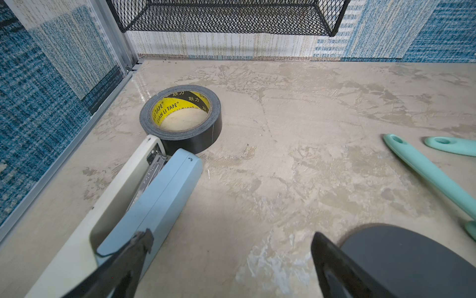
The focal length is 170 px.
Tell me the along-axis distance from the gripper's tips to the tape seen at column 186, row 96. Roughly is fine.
8 inches.
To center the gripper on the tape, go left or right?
Left.
